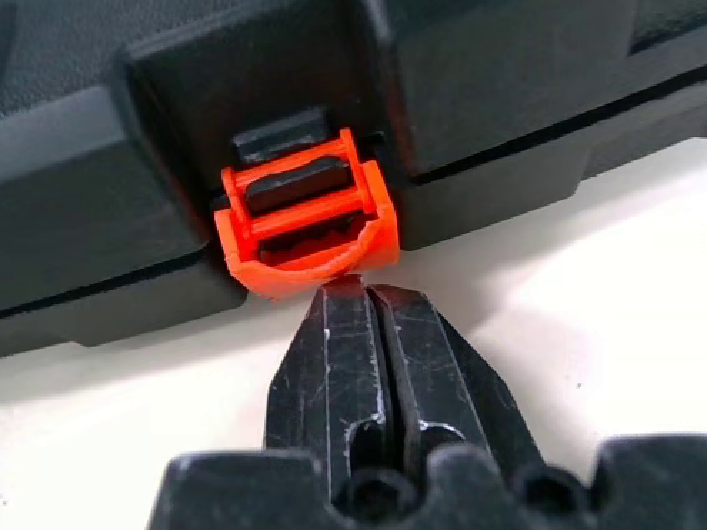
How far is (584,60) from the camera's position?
3.18 inches

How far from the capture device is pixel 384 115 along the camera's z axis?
86 mm

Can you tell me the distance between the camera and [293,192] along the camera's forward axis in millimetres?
88

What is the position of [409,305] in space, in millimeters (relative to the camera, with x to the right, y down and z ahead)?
(8, 6, 86)

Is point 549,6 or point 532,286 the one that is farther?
point 532,286

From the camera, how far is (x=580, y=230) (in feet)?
0.372

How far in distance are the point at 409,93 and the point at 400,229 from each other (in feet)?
0.112

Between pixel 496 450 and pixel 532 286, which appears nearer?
pixel 496 450

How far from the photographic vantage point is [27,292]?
9.5 cm

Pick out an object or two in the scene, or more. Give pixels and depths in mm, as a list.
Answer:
- small orange latch [304,227]: 89 mm

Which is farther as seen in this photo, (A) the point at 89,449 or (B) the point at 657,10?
(A) the point at 89,449

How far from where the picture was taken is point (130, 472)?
10.5cm

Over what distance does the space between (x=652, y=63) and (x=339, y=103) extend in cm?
4.6

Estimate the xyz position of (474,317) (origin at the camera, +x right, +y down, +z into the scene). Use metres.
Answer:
(0.023, 0.010, 0.108)

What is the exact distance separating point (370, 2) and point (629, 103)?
0.158 feet

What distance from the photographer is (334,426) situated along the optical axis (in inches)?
2.36

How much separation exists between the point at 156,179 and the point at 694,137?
0.107 m

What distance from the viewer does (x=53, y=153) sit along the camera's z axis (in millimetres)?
74
